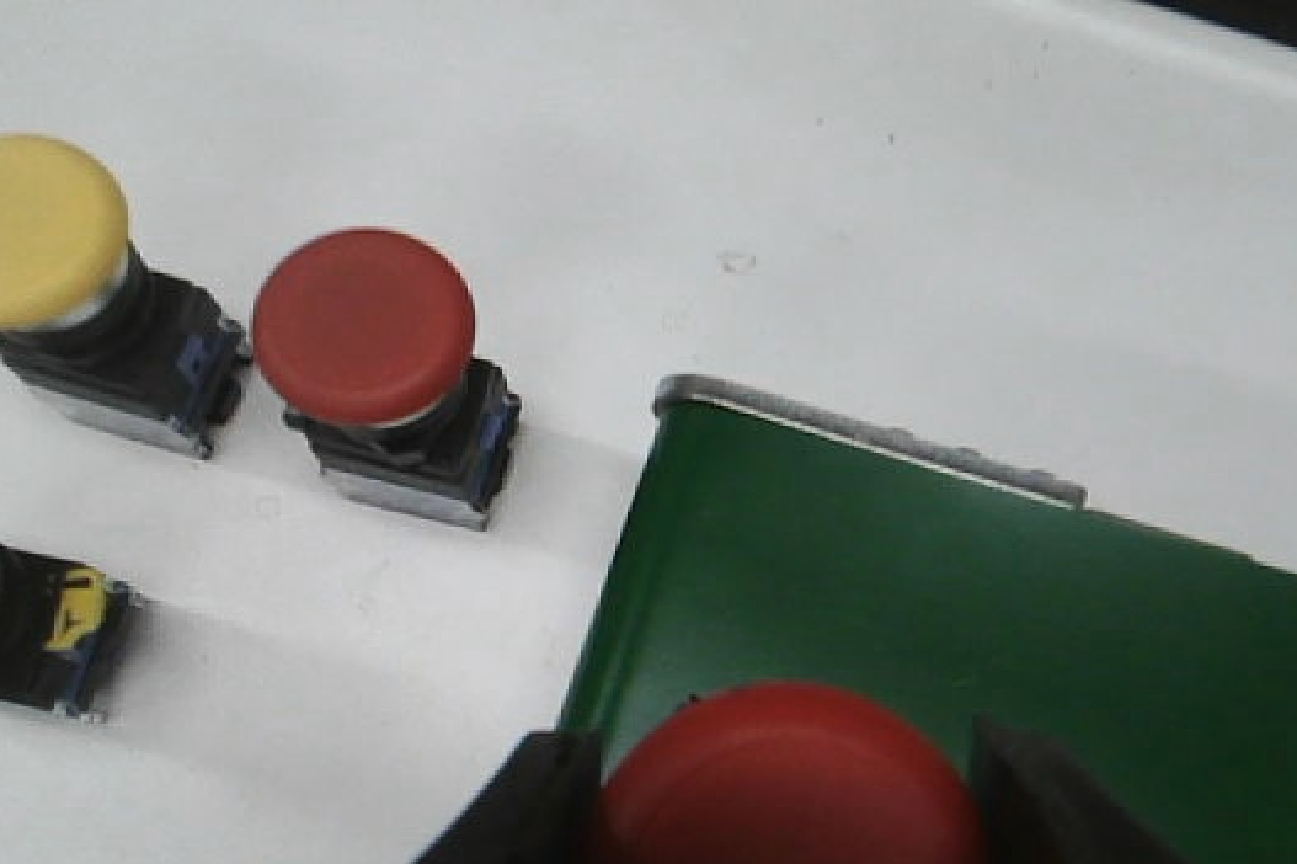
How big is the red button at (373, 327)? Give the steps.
Physical size ≈ 3.8 cm
Edge pixels: (254, 327), (473, 327)
Apparent size = 473 - 254 = 219 px
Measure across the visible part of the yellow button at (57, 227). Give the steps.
Physical size ≈ 3.3 cm
Edge pixels: (57, 141), (57, 316)
Apparent size = 316 - 141 = 175 px
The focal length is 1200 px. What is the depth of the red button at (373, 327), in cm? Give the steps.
Distance from the camera = focal length × physical size / apparent size = 1200 × 3.8 / 219 = 20.8 cm
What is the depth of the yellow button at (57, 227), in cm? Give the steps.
Distance from the camera = focal length × physical size / apparent size = 1200 × 3.3 / 175 = 22.6 cm
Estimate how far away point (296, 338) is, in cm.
21.6
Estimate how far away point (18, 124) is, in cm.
30.3
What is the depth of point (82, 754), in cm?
26.0
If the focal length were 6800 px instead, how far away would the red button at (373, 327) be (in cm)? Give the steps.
Distance from the camera = focal length × physical size / apparent size = 6800 × 3.8 / 219 = 118.0 cm
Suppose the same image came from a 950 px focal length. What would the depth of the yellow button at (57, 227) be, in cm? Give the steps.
Distance from the camera = focal length × physical size / apparent size = 950 × 3.3 / 175 = 17.9 cm
